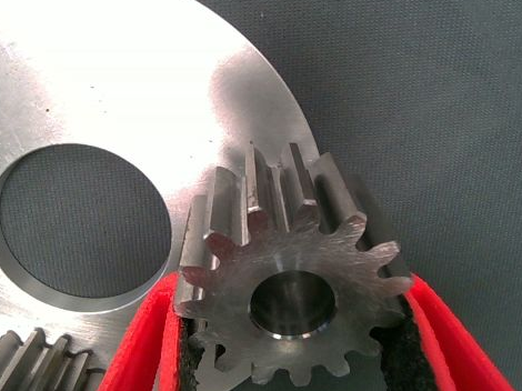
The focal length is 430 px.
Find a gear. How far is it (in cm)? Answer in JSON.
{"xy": [281, 287], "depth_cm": 7.9}
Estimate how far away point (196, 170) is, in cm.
11.1
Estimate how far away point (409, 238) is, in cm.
12.8
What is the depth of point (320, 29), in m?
0.108
